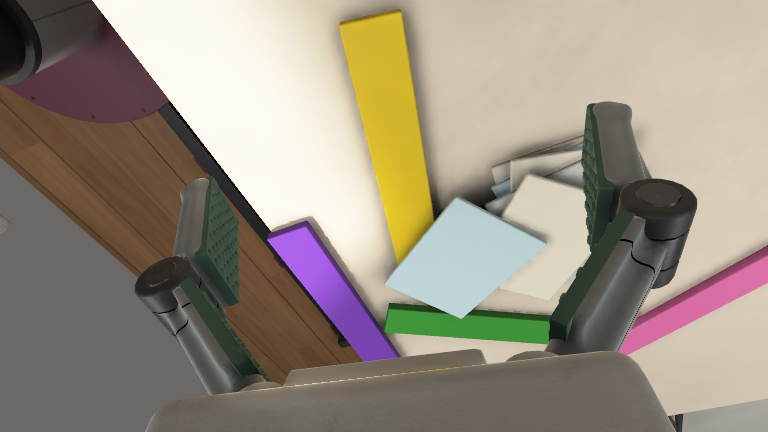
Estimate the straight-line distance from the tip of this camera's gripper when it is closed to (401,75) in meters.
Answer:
0.167

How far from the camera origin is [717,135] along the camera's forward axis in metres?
0.344

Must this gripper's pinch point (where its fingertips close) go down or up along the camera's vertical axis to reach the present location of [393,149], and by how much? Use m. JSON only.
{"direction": "up", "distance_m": 0.037}

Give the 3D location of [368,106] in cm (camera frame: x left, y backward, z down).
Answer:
(1.2, -31.5, -8.5)

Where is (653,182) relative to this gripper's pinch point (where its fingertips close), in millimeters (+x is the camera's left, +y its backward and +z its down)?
(-63, 56, 10)

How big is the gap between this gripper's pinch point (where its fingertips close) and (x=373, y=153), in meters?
0.187

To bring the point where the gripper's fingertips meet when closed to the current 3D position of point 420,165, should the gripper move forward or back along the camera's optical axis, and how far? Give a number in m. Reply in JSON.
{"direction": "forward", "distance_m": 0.191}

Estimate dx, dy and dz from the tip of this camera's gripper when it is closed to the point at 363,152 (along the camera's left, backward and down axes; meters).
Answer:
(0.022, -0.195, -0.037)

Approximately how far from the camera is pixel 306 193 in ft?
1.242

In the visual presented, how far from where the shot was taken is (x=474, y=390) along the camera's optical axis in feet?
0.187

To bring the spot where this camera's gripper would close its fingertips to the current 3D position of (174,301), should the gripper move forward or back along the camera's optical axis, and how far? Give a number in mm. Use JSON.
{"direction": "back", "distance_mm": 45}

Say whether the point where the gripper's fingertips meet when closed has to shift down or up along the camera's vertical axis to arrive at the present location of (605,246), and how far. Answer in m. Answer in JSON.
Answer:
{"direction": "down", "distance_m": 0.025}

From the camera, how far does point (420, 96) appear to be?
0.321 metres

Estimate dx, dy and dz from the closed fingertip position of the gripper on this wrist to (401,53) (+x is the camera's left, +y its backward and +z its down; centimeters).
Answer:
(-0.8, -13.3, -9.8)

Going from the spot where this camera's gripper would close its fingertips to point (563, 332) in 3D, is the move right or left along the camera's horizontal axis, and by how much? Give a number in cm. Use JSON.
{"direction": "right", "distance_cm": 3.1}

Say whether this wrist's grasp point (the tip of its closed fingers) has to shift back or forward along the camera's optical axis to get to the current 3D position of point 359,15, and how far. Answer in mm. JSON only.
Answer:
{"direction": "forward", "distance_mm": 128}

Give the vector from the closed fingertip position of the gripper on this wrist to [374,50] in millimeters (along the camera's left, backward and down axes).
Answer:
(11, -132, -100)

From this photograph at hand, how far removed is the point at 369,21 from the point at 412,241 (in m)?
0.205

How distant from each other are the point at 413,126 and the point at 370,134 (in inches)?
1.39

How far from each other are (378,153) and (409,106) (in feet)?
0.158
